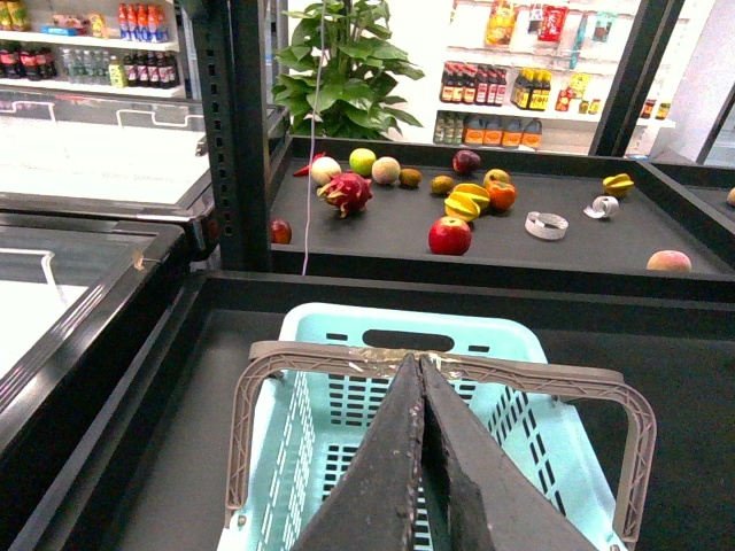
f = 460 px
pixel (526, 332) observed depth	52.7 centimeters
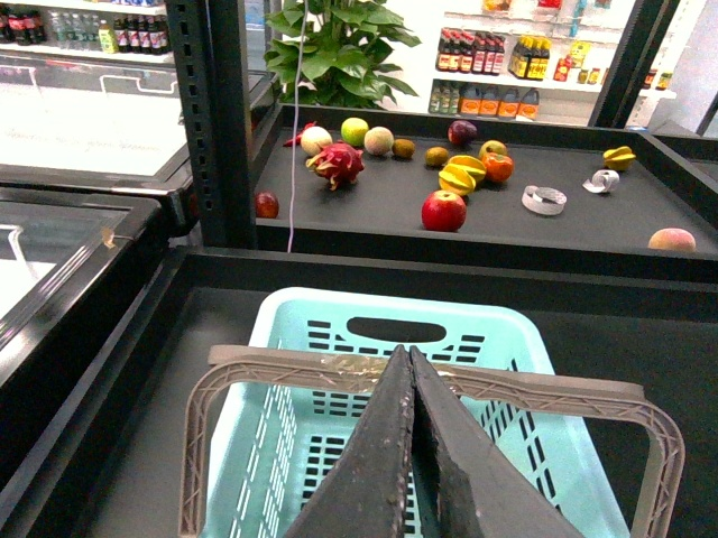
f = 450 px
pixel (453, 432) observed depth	7.1 centimeters
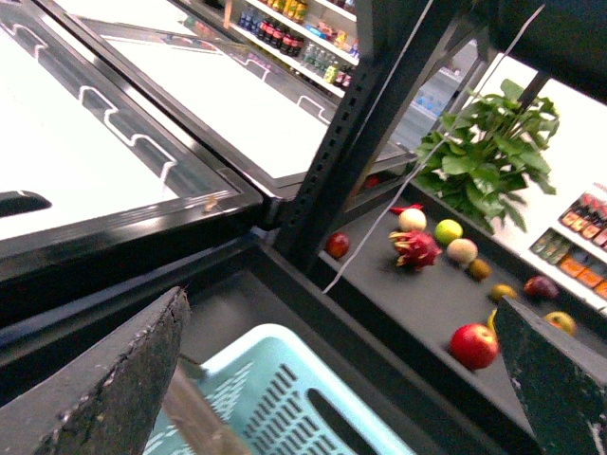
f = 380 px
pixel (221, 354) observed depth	39.2 centimeters
